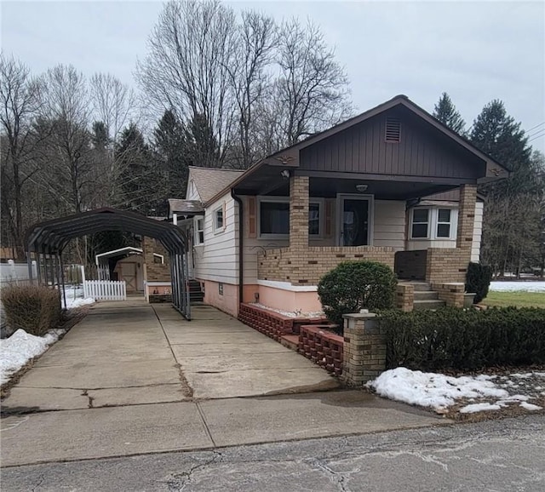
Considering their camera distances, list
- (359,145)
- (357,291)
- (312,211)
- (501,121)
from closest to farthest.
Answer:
(357,291), (359,145), (312,211), (501,121)

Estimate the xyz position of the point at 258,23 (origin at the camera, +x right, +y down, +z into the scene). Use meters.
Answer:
(-1.04, -16.55, 29.52)

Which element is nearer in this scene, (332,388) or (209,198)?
(332,388)

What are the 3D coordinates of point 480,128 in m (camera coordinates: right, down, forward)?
(21.52, -12.19, 41.03)

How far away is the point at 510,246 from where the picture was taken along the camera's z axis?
3378 cm

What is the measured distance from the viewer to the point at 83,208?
22.5m

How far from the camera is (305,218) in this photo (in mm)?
8453

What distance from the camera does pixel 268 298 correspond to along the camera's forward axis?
10.1 m

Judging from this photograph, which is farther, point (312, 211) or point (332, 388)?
point (312, 211)

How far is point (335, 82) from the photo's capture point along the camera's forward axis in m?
28.7

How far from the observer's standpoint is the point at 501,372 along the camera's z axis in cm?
511

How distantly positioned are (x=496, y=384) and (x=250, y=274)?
7001mm

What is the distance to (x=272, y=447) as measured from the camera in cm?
333

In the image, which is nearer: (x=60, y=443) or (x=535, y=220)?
(x=60, y=443)

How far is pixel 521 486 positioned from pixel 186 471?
2.34 m

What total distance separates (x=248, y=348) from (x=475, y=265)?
645cm

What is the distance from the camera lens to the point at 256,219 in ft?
35.3

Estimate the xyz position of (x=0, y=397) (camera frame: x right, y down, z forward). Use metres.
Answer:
(-3.11, 1.73, 4.54)

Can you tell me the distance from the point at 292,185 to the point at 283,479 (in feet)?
21.0

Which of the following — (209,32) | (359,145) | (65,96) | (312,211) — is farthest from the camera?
(209,32)

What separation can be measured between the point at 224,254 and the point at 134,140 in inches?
662

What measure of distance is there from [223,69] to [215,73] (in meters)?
0.72

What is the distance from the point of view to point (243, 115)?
28984mm
